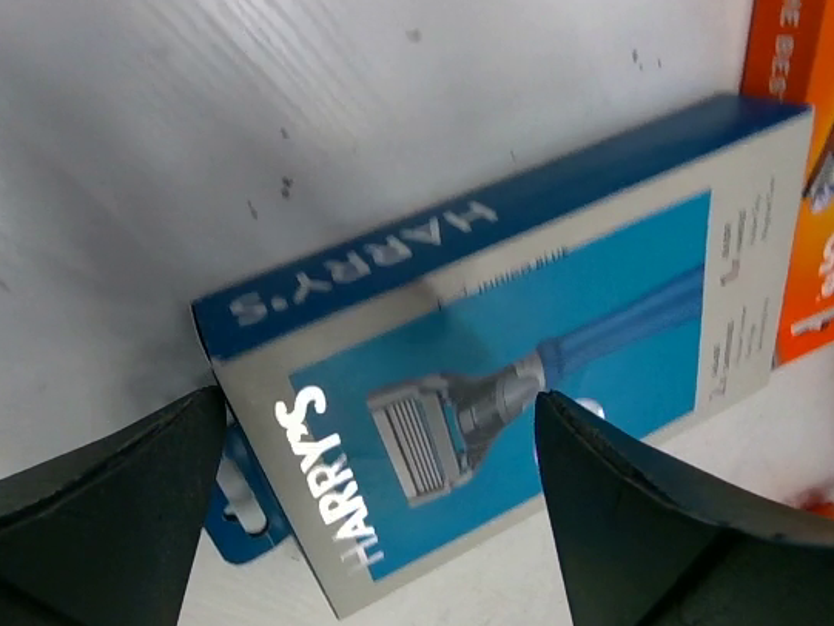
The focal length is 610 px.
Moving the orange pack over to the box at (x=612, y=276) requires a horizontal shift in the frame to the left.
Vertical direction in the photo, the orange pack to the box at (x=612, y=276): down.
